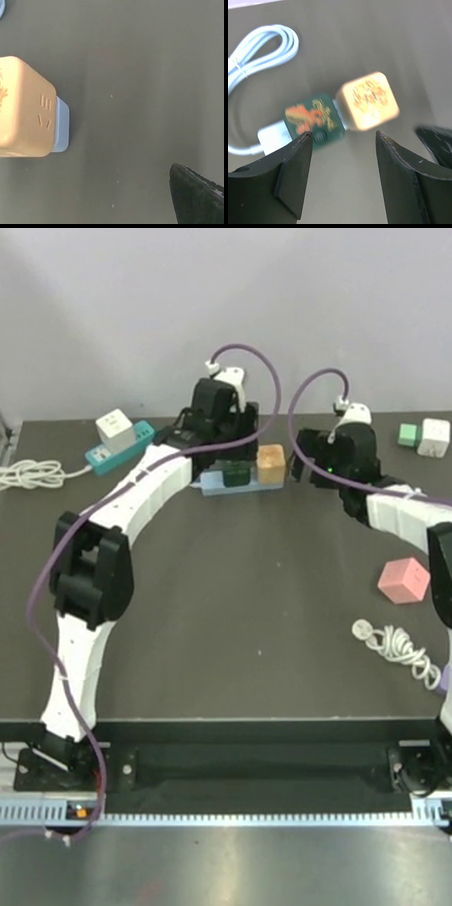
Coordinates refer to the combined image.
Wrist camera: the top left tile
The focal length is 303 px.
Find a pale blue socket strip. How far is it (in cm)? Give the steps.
Pixel: (61, 125)
Opposite edges: (59, 151), (64, 102)
Apparent size = √((64 − 59)² + (151 − 102)²) = 49 px
True size ≈ 4.1 cm
Depth = focal length × true size ÷ apparent size = 303 × 4.1 ÷ 49 = 25.4 cm
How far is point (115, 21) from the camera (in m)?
0.264
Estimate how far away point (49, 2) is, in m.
0.290
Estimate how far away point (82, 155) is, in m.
0.248
